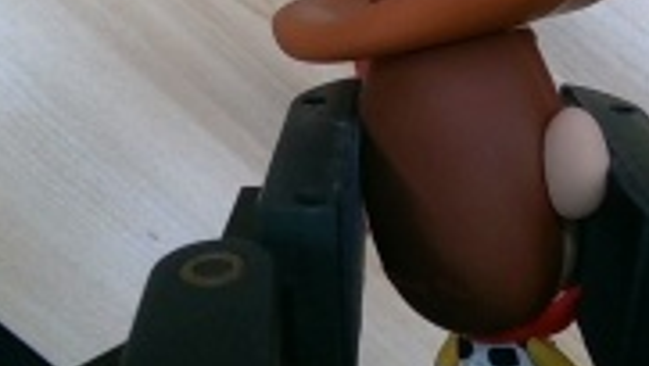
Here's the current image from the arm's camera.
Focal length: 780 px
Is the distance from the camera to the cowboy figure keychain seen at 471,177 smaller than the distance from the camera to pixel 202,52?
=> yes
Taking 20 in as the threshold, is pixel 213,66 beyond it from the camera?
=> no
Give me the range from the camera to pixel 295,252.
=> around 0.077 m
